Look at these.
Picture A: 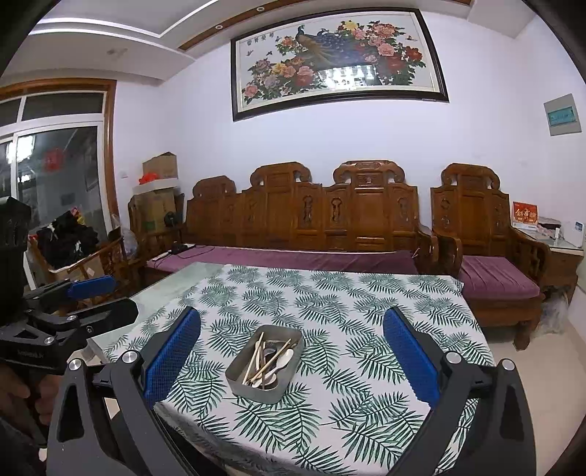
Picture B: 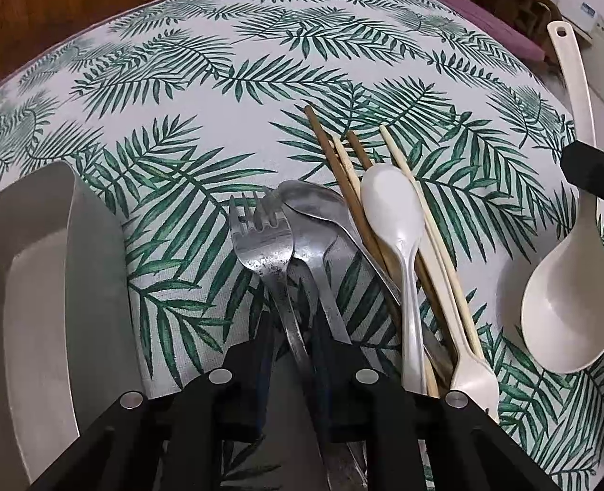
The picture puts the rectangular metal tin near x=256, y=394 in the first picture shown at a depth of 0.4 m.
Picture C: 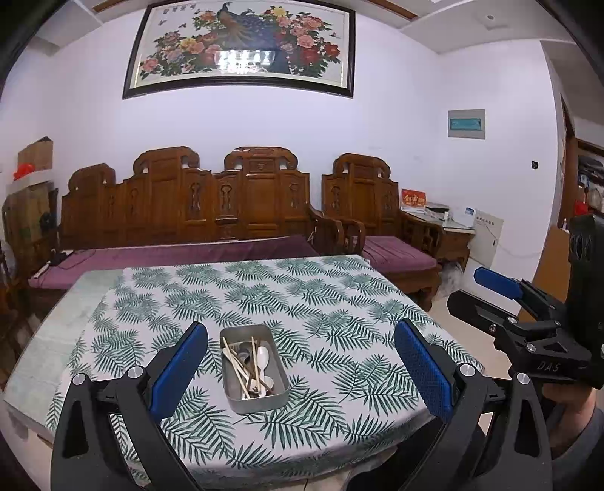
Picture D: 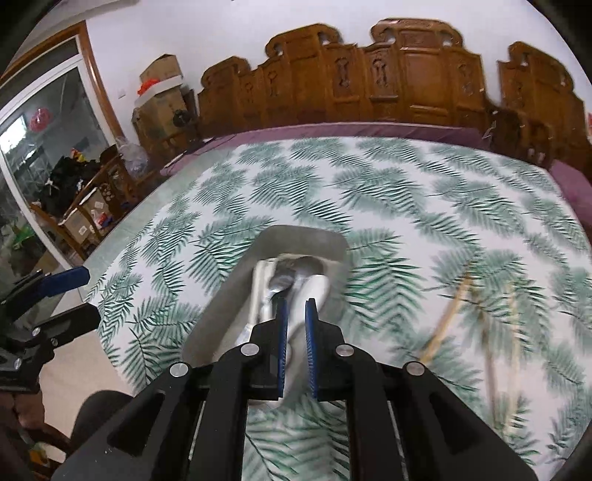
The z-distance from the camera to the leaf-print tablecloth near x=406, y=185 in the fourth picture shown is 0.4 m.
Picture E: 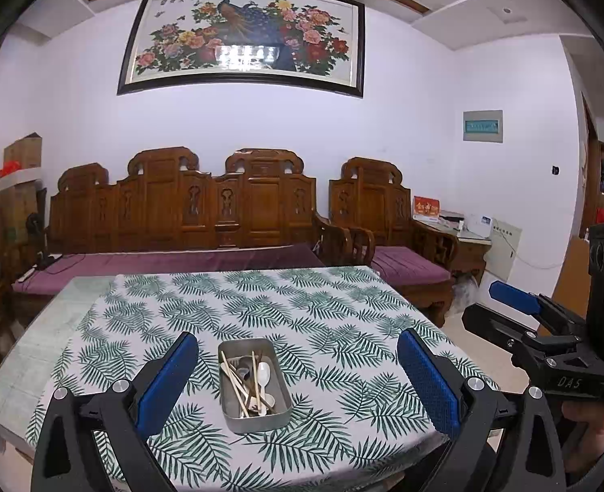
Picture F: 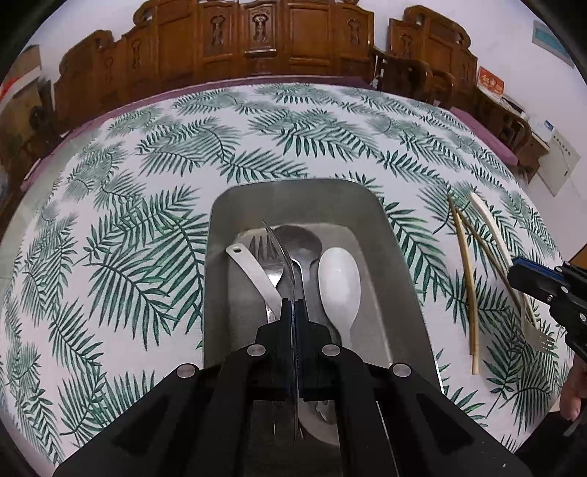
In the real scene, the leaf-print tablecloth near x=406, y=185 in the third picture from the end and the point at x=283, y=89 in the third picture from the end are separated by 1.3 m, point to point.
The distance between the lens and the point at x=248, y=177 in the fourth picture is 0.6 m.
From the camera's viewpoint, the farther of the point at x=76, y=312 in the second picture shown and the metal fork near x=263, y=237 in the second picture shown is the metal fork near x=263, y=237 in the second picture shown.
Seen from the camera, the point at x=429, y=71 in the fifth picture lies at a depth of 1.6 m.
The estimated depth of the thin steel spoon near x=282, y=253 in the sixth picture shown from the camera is 0.2 m.
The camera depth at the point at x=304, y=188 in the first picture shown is 1.7 m.
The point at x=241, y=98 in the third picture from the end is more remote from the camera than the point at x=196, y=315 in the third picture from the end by 1.1 m.
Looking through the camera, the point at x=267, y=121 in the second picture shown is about 0.2 m away.
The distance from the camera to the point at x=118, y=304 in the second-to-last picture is 0.6 m.
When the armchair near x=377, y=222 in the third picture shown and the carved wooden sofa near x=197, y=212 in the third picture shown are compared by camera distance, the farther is the armchair.
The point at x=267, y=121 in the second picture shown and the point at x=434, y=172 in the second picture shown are 0.1 m apart.
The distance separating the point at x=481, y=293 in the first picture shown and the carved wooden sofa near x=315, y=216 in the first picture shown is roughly 1.2 m.
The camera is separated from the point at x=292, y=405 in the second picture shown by 0.1 m.
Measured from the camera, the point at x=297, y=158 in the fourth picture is 0.6 m away.
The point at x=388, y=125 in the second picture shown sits 0.2 m from the camera.
